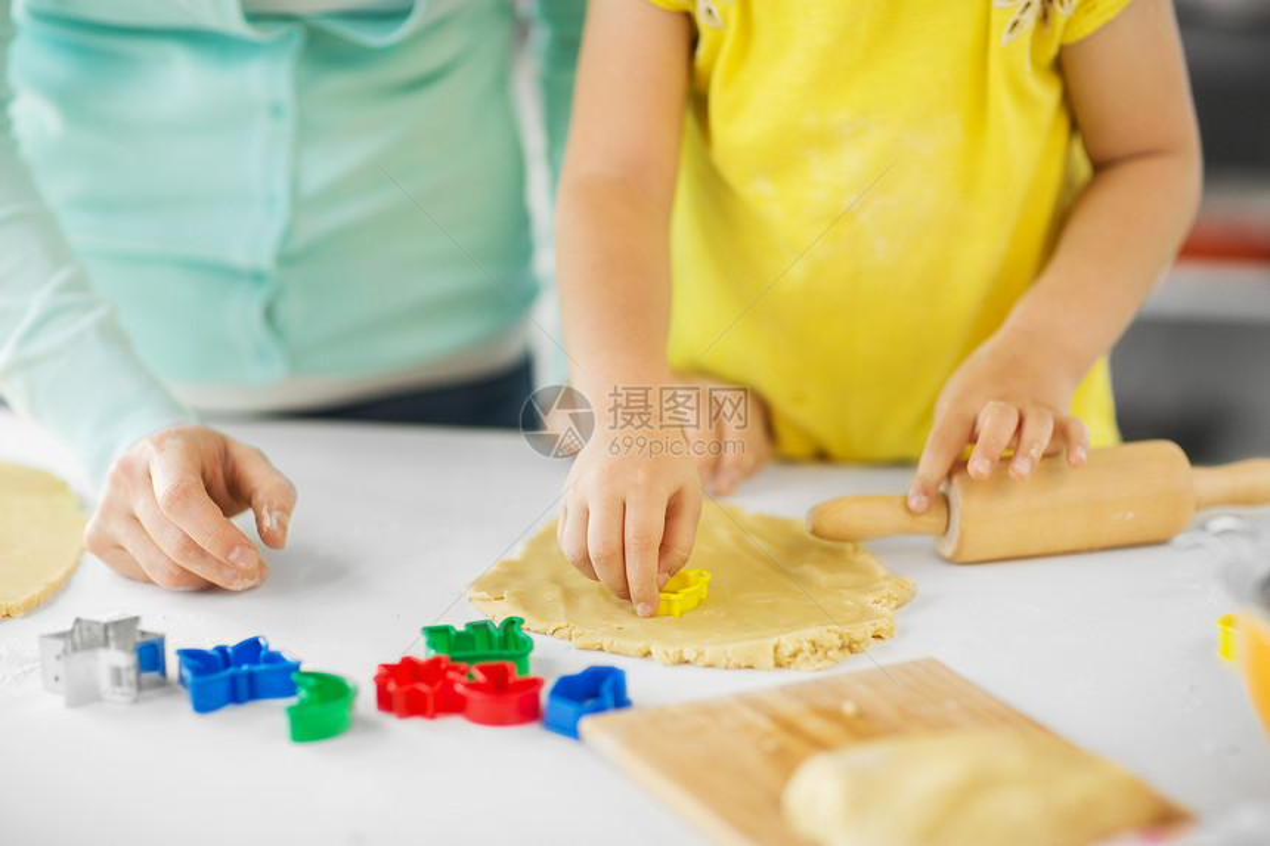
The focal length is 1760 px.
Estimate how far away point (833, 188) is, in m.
1.29
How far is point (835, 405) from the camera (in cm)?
142.9
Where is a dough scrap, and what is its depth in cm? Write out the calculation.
Location: (739, 609)
Endpoints: (468, 595), (911, 595)
Span in the image = 911 − 468 = 443 px
Actual span ≈ 27.1 cm
Distance = focal length × actual span ÷ span in the image = 1760 × 27.1 ÷ 443 = 107.7 cm
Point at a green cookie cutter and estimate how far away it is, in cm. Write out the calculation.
Location: (482, 642)
Endpoints: (424, 640), (532, 645)
Span in the image = √((532 − 424)² + (645 − 640)²) = 108 px
Actual span ≈ 6.1 cm
Distance = focal length × actual span ÷ span in the image = 1760 × 6.1 ÷ 108 = 99.4 cm
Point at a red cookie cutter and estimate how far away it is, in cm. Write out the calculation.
Location: (420, 687)
Endpoints: (375, 690), (461, 679)
Span in the image = √((461 − 375)² + (690 − 679)²) = 87 px
Actual span ≈ 4.6 cm
Distance = focal length × actual span ÷ span in the image = 1760 × 4.6 ÷ 87 = 93.1 cm
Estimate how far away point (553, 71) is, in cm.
152.0
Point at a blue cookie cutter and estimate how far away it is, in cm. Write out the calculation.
Location: (237, 673)
Endpoints: (180, 678), (299, 669)
Span in the image = √((299 − 180)² + (678 − 669)²) = 119 px
Actual span ≈ 6.4 cm
Distance = focal length × actual span ÷ span in the image = 1760 × 6.4 ÷ 119 = 94.7 cm
